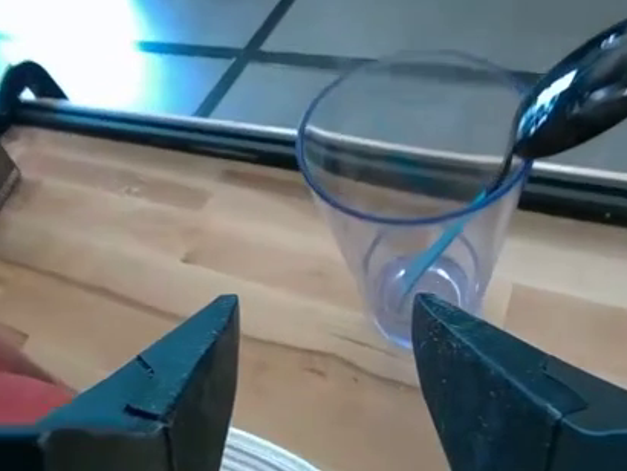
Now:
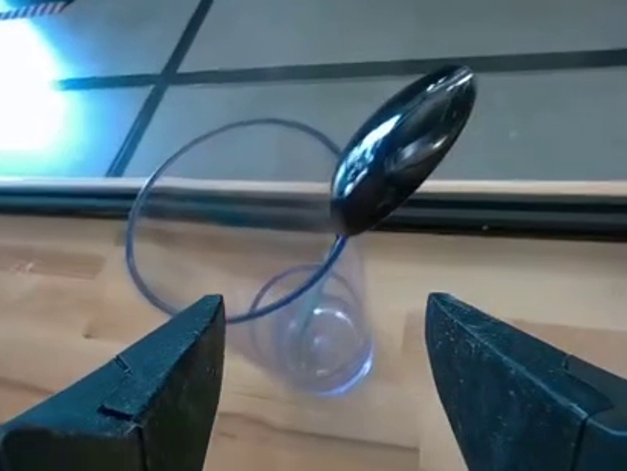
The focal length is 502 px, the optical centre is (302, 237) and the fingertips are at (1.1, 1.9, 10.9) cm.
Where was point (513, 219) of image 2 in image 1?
out of view
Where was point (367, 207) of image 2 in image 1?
[552, 145]
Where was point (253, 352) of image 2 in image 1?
[358, 297]
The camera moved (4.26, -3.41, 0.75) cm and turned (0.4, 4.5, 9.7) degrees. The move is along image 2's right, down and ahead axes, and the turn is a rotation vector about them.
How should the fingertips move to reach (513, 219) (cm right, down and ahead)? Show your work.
In image 1: out of view, so can't triangulate
Depth by eye ≈ 29.8 cm
Right of the camera = (x - centre x) · depth / focal length = (513 - 302) · 29.8 / 502 = 12.5 cm
Down from the camera = (y - centre y) · depth / focal length = (219 - 237) · 29.8 / 502 = -1.1 cm
Offset = (right, down, depth) - fingertips = (12.5, -1.1, 29.8) - (1.1, 1.9, 10.9) = (11.4, -3.0, 18.9) cm
Between the fingers? no
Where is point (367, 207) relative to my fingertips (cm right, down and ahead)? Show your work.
In image 1: (552, 145)
Lens distortion: small
Without the rotation = (552, 145) rotated by (-0.4, -4.5, -9.7) degrees = (487, 116)
Disparity in x = 487 - 367 = 120 px
Pixels from centre = 487 - 302 = 185 px
Depth = (focal length · move right - pixels from centre · move ahead) / disparity = (502 · 4.26 - 185 · 0.75) / 120 = (2138.52 - 138.75) / 120 = 1999.77 / 120 = 16.7 cm
Right of the camera = (x - centre x) · depth / focal length = (367 - 302) · 16.7 / 502 = 2.2 cm
Down from the camera = (y - centre y) · depth / focal length = (207 - 237) · 16.7 / 502 = -1.0 cm
Offset = (right, down, depth) - fingertips = (2.2, -1.0, 16.7) - (1.1, 1.9, 10.9) = (1.1, -2.9, 5.8) cm
Between the fingers? no
